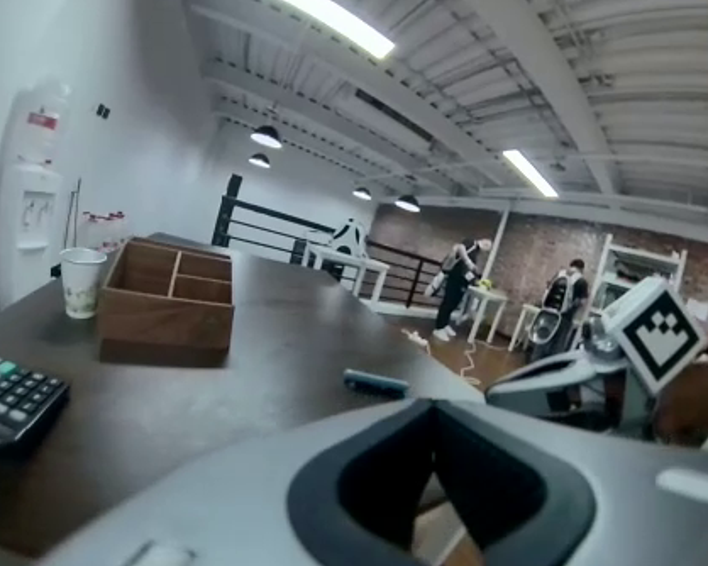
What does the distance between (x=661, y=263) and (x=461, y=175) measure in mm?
3775

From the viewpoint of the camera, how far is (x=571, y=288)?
219.3cm

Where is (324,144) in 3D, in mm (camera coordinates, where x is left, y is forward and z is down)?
(788, 5562, -3112)

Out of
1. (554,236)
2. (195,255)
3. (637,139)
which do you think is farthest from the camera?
(554,236)

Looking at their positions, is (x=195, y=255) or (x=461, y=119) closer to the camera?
(x=195, y=255)

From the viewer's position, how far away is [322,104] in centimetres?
404.5

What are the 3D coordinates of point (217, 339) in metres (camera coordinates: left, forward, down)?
(0.211, 0.389, 0.085)

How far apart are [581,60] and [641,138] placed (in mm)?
1223

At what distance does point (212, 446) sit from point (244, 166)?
257.37 inches

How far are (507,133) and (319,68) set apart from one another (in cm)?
271.9

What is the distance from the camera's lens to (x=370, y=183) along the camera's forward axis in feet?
20.09

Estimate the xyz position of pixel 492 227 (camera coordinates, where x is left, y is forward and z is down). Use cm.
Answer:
(-263.1, 439.4, -109.7)

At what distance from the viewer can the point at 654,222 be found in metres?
1.91

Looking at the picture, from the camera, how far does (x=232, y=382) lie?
32.0 cm

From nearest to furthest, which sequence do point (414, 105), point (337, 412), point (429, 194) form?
point (337, 412)
point (414, 105)
point (429, 194)

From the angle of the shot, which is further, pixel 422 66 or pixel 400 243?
pixel 400 243

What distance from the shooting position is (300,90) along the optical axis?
376.3 cm

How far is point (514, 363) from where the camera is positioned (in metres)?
2.74

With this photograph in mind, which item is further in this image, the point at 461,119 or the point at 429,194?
the point at 429,194

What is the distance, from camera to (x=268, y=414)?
0.921 feet

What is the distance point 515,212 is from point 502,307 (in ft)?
6.67

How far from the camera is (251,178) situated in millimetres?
5697

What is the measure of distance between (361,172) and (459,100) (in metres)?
3.59
